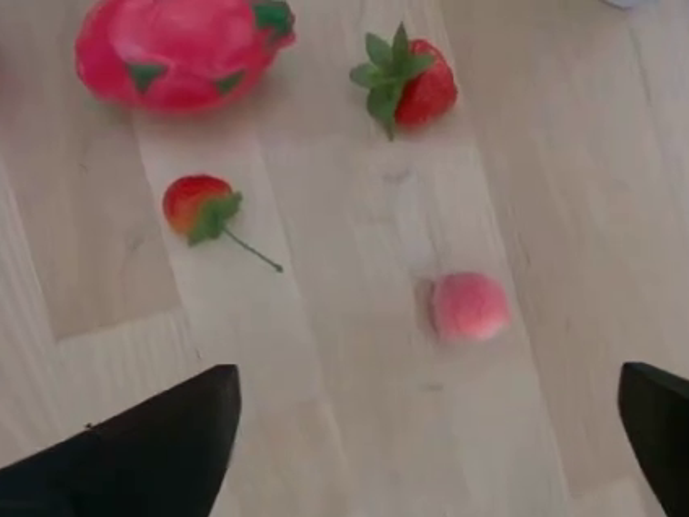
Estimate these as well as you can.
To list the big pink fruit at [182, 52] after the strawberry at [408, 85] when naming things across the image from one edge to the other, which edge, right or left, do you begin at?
Right.

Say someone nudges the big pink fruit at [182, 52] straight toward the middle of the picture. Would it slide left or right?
Right.

